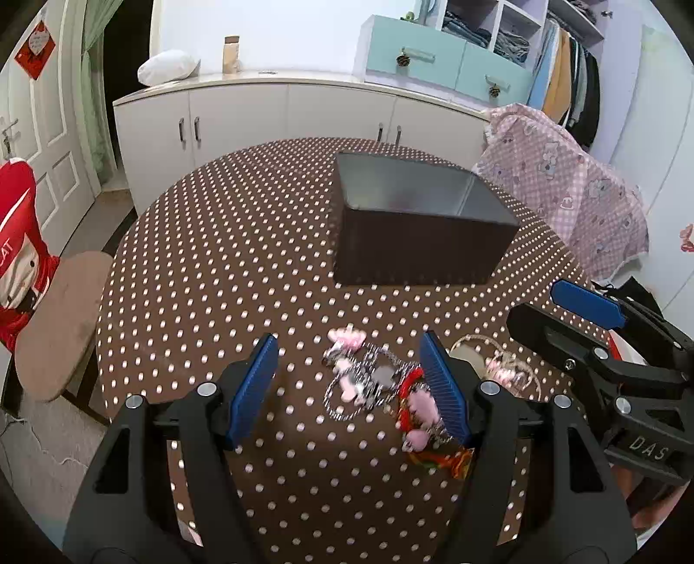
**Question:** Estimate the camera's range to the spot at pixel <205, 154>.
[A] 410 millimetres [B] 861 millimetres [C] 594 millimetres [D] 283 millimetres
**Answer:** B

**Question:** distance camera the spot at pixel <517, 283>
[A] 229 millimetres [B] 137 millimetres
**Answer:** A

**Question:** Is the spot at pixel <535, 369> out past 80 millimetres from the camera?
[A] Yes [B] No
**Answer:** A

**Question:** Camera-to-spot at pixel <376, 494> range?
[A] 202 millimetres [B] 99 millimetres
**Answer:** B

